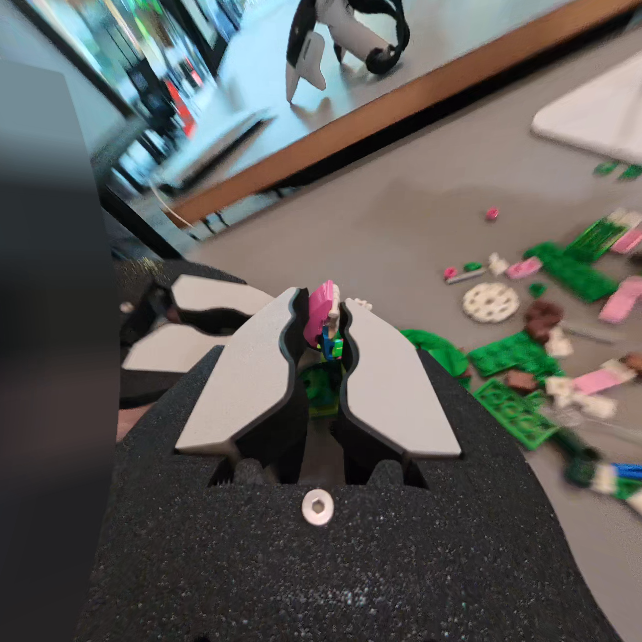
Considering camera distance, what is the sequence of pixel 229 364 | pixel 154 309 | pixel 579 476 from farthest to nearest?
pixel 154 309 → pixel 579 476 → pixel 229 364

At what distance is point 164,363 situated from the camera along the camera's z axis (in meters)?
0.13

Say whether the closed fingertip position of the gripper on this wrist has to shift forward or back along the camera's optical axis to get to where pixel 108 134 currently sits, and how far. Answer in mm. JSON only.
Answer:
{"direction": "forward", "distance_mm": 178}

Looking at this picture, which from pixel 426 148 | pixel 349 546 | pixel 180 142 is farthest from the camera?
pixel 180 142

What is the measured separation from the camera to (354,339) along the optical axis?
9.8cm

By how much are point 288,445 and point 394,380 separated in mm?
36

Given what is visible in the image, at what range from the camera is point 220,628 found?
0.121ft

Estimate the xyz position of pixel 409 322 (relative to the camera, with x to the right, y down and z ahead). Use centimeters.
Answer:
(6.0, 0.1, 18.5)

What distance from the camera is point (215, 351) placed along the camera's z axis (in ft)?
0.30

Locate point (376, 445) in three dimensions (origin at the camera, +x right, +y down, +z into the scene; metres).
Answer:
(0.014, 0.030, 0.066)

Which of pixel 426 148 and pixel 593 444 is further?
pixel 426 148

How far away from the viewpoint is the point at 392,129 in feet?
1.12

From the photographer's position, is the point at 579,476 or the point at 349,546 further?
the point at 579,476

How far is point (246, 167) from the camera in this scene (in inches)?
12.87

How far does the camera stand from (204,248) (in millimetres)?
365

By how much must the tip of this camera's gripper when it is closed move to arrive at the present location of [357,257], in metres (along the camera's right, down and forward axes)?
(0.032, -0.047, 0.098)

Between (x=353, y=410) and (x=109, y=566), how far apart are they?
5.3 centimetres

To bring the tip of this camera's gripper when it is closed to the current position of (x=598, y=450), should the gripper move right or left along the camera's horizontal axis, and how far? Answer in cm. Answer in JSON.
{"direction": "right", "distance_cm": 11.8}

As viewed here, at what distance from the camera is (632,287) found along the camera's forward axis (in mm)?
140

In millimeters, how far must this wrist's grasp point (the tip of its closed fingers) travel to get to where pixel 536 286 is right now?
131

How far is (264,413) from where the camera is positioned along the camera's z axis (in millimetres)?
70

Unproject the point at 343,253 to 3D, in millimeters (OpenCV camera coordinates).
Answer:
(21, -63, 251)

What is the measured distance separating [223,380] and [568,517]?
14.4 cm

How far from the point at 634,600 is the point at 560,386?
2.93 inches

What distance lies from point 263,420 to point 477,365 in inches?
5.12

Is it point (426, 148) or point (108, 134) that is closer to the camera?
point (426, 148)

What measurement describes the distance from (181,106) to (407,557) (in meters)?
3.37
